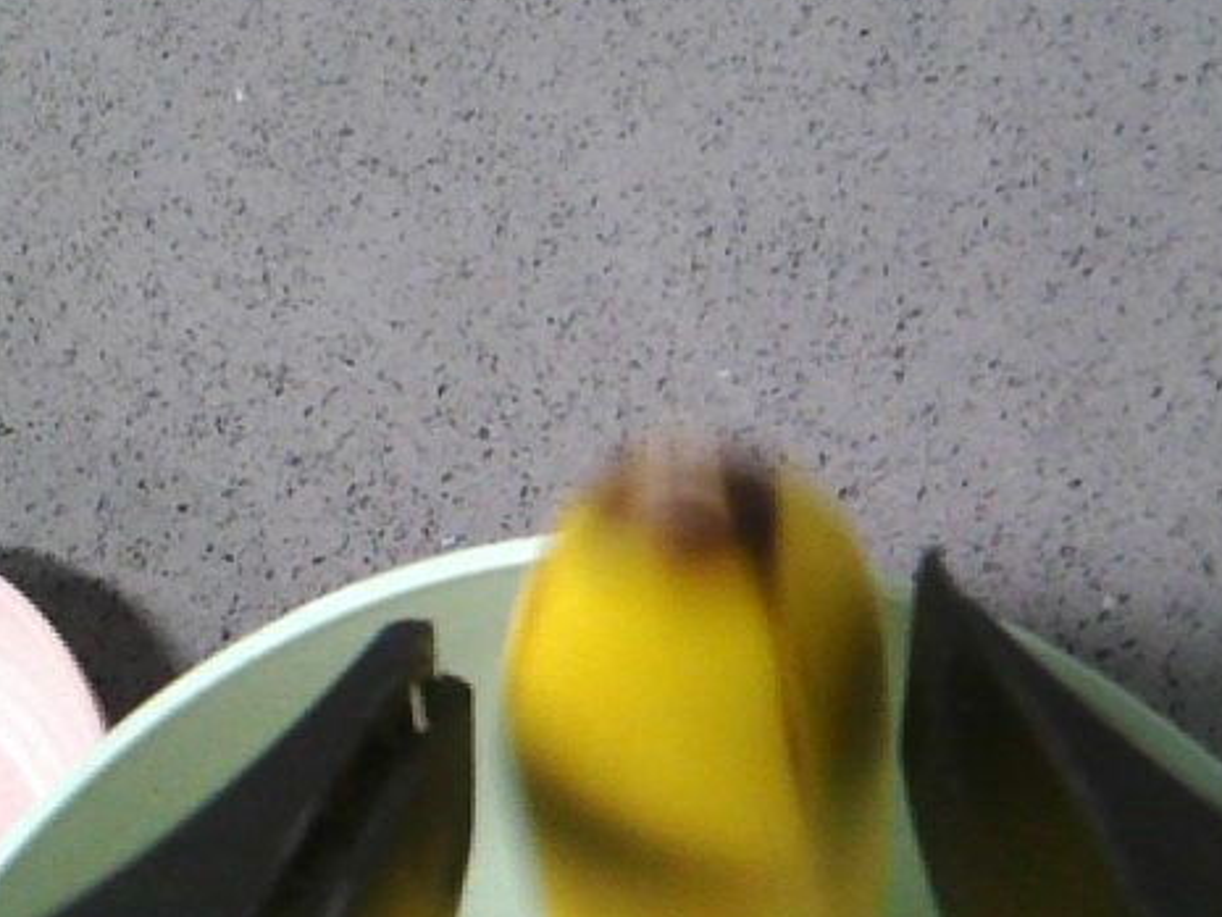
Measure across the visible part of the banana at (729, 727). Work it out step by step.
Physical size ≈ 3.4 cm
Opposite edges: (511, 727), (886, 727)
Apparent size = 886 − 511 = 375 px
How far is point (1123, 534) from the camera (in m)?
0.247
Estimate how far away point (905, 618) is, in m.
0.133
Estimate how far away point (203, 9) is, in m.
0.381
